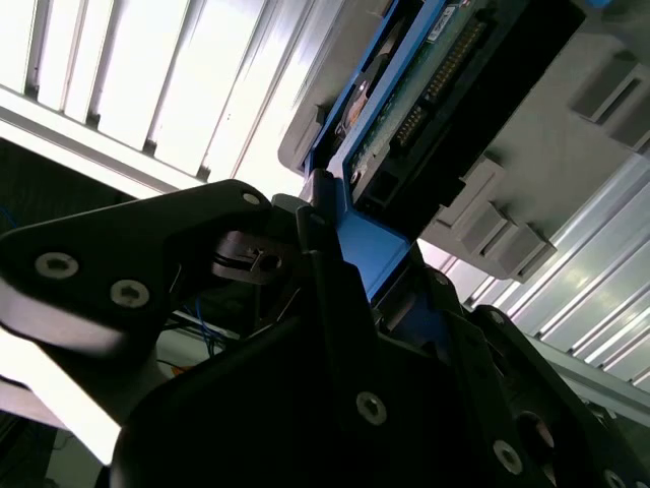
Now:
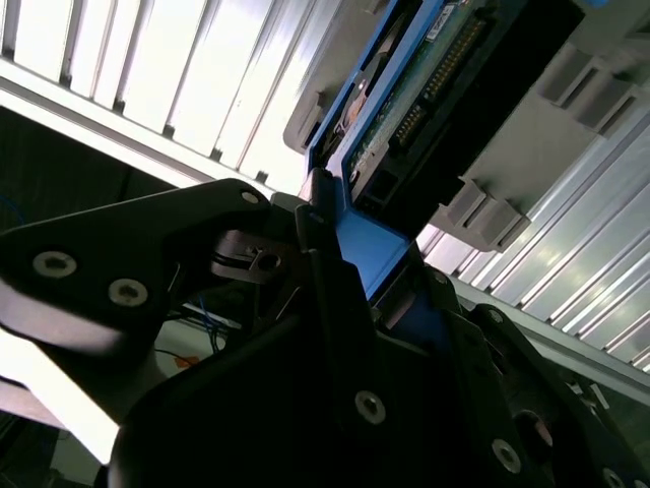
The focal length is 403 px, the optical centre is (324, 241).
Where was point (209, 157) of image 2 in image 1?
[196, 176]
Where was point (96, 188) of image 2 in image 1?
[91, 194]
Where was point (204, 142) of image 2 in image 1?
[190, 160]
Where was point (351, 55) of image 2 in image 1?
[355, 63]
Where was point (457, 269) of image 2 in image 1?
[471, 297]
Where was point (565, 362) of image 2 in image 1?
[586, 394]
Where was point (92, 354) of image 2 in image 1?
on the gripper
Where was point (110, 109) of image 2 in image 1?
[83, 123]
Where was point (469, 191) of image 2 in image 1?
[486, 214]
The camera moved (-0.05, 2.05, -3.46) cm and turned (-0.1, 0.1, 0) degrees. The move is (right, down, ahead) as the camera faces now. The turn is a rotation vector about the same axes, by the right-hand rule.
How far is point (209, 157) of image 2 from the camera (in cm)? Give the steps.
In image 1: (196, 176)
Lens distortion: small
With the camera's turn undone = (196, 176) rotated by (0.1, -0.1, 0) degrees = (195, 175)
Shift in y = 175 - 157 = 18 px
Pixels from centre = 175 - 241 = -66 px
Depth = (focal length * move down - pixels from centre * move ahead) / shift = (403 * 2.05 - (-66) * (-3.46)) / 18 = (826.15 - 228.36) / 18 = 597.79 / 18 = 33.2 cm
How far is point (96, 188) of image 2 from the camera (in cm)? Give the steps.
In image 1: (91, 194)
Lens distortion: small
With the camera's turn undone = (91, 194) rotated by (0.1, -0.1, 0) degrees = (90, 193)
Shift in x = 90 - 96 = -6 px, too small to triangulate
Estimated depth: about 122.7 cm
